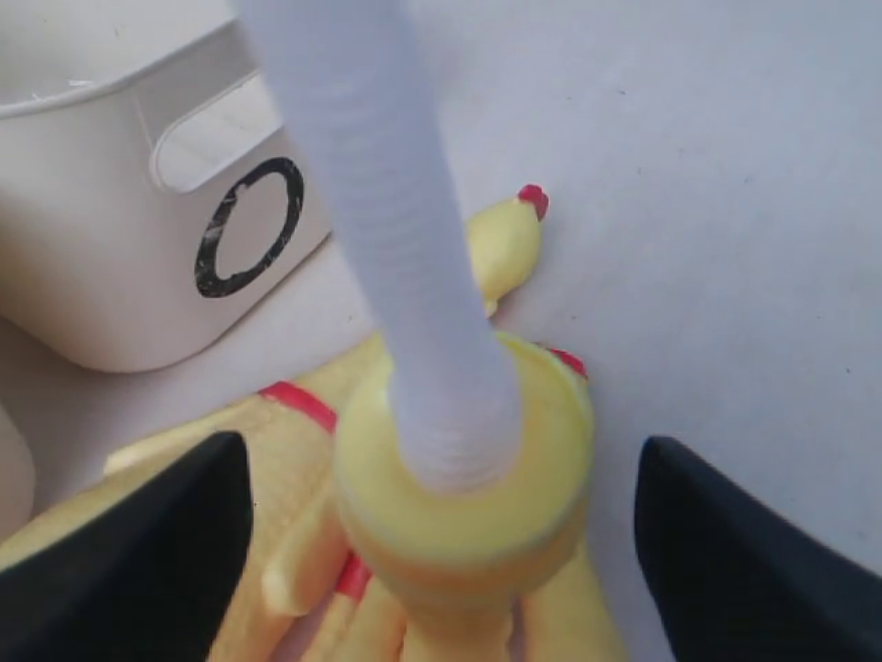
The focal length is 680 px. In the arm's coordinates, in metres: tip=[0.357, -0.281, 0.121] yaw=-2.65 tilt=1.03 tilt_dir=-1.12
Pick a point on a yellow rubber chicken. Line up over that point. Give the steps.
Yellow rubber chicken: pixel (301, 557)
Where the gripper would land: (448, 481)
Error right in the image ≈ -0.034 m
Error up in the image ≈ 0.016 m (as if seen from straight overhead; perspective puts the point's pixel below the landing spot)
Image right, in the arm's axes = (cos(yaw), sin(yaw)) = (cos(-2.65), sin(-2.65)) = (-0.882, -0.472)
Image up, in the arm's axes = (-sin(yaw), cos(yaw)) = (0.472, -0.882)
Move = error right * image right + error up * image up = -0.034 * (-0.882, -0.472) + 0.016 * (0.472, -0.882) = (0.038, 0.002) m
Goal = tip + move = (0.357, -0.281) + (0.038, 0.002) = (0.395, -0.279) m
Length of the move = sqrt(0.038^2 + 0.002^2) = 0.038 m
Lined up before moving (within 0.02 m)? 0.038 >= 0.02, so no
